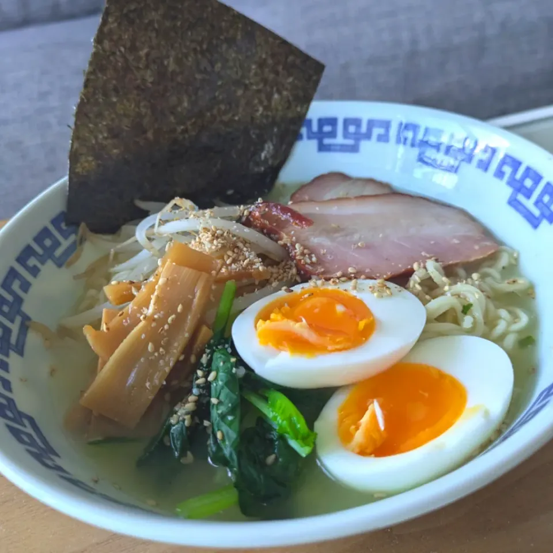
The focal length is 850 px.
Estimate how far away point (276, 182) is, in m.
0.325
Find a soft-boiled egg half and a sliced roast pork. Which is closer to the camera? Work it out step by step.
Soft-boiled egg half: at (416, 415), depth ≈ 21.6 cm
Sliced roast pork: at (372, 234), depth ≈ 28.0 cm
Depths: 21.6 < 28.0
Closer: soft-boiled egg half
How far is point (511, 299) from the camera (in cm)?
26.8
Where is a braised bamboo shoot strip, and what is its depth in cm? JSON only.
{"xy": [151, 347], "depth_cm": 23.2}
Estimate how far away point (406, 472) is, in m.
0.202
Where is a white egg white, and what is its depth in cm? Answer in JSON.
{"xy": [440, 450], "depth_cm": 20.3}
